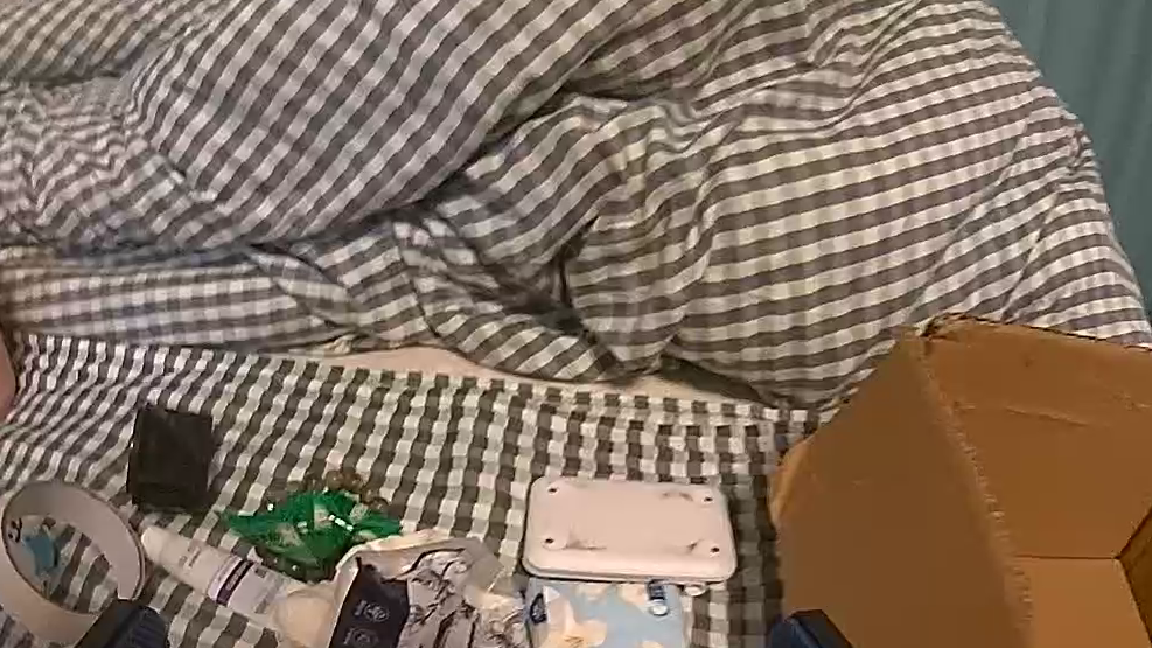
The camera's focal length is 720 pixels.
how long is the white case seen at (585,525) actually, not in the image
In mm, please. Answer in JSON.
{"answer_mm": 108}

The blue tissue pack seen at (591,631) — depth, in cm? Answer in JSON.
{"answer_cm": 30.8}

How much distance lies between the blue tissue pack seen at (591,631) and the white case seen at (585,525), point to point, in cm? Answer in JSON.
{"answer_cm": 6.5}

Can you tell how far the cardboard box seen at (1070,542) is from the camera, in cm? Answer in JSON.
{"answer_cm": 31.3}

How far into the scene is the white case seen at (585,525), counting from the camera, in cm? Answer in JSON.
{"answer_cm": 36.0}

